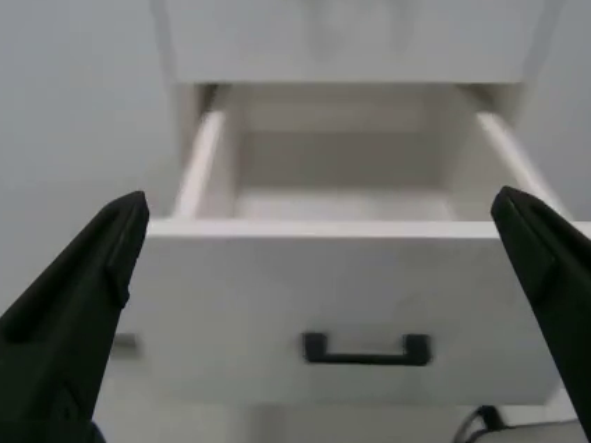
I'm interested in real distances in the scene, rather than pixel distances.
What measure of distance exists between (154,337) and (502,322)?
27.3 centimetres

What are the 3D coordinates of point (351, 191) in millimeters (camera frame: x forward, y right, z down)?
(621, 78, -39)

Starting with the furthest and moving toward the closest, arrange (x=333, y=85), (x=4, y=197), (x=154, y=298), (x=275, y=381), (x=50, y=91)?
(x=333, y=85)
(x=4, y=197)
(x=50, y=91)
(x=275, y=381)
(x=154, y=298)

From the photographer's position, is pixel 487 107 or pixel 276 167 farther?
pixel 276 167

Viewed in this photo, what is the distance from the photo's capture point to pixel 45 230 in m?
0.60

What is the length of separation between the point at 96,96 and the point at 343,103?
0.36 m

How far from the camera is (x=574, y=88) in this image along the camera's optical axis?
0.48 meters

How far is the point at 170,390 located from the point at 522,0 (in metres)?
0.49

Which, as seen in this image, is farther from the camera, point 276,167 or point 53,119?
point 276,167

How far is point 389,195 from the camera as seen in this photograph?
609mm

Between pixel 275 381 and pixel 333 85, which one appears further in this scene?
pixel 333 85

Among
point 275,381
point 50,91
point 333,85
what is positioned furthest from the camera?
point 333,85

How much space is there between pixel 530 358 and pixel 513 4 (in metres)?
0.33

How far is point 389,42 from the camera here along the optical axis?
45.6 cm

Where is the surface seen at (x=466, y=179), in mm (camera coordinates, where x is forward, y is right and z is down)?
(544, 205, -50)

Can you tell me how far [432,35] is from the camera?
0.45 metres

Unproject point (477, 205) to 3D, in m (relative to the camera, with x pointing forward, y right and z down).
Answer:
(0.513, 0.206, -0.017)

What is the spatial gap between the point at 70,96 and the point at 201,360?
12.61 inches

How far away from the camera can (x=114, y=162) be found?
0.54 m

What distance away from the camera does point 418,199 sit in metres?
0.60

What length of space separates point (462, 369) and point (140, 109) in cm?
41.6

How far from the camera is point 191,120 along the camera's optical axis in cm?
50.9

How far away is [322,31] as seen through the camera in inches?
17.70
